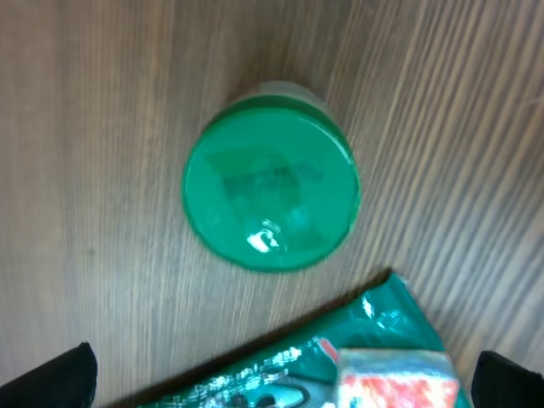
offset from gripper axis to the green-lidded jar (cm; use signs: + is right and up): [-1, 2]
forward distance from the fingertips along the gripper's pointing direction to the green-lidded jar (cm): 6
